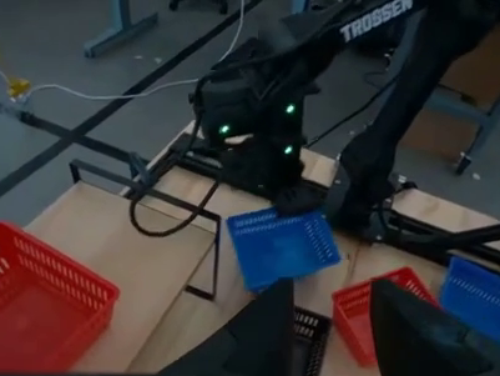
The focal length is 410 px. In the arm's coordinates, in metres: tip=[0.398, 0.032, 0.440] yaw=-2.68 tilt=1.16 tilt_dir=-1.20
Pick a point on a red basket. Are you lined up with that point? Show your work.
Red basket: at (5, 305)
Spot straight below the gripper: below the picture
Offset right in the picture ≈ -0.248 m
Offset up in the picture ≈ 0.164 m
Picture right, in the arm's axes = (cos(yaw), sin(yaw)) = (cos(-2.68), sin(-2.68)) = (-0.895, -0.445)
Picture up, in the arm's axes = (-sin(yaw), cos(yaw)) = (0.445, -0.895)
Move = offset right · picture right + offset up · picture up = -0.248 · (-0.895, -0.445) + 0.164 · (0.445, -0.895) = (0.295, -0.036) m
Goal = tip + move = (0.398, 0.032) + (0.295, -0.036) = (0.693, -0.004) m
Length of the move = √(0.295² + (-0.036)²) = 0.297 m
Lined up (within 0.02 m)? 0.297 ≥ 0.02, so no
